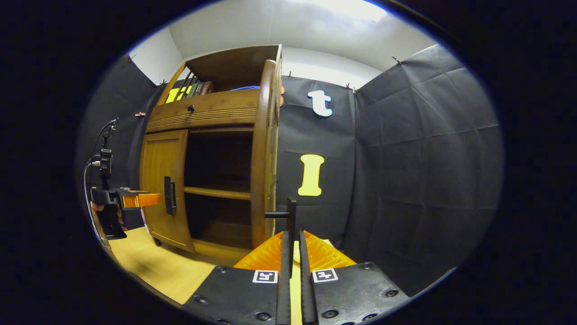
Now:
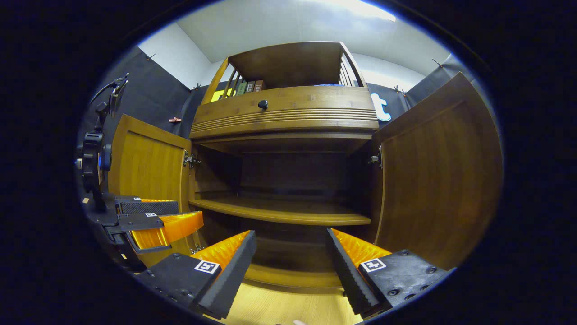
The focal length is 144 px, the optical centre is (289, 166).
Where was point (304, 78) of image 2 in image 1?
[247, 78]
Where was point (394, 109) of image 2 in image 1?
[339, 105]
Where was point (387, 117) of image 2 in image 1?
[328, 112]
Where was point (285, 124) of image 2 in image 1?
[202, 122]
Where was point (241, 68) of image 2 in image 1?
[196, 70]
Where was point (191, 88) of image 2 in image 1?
[157, 84]
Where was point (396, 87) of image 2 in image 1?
[347, 85]
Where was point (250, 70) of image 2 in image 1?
[203, 71]
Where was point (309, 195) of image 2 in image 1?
[238, 180]
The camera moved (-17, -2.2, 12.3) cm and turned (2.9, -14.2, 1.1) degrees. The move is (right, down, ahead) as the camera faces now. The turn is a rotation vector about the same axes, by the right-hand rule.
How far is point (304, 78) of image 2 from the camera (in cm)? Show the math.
In image 1: (247, 78)
Lens distortion: too large to triangulate
Estimated depth: about 68.0 cm
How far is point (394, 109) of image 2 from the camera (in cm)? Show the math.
In image 1: (339, 105)
Lens distortion: too large to triangulate
Estimated depth: about 81.3 cm
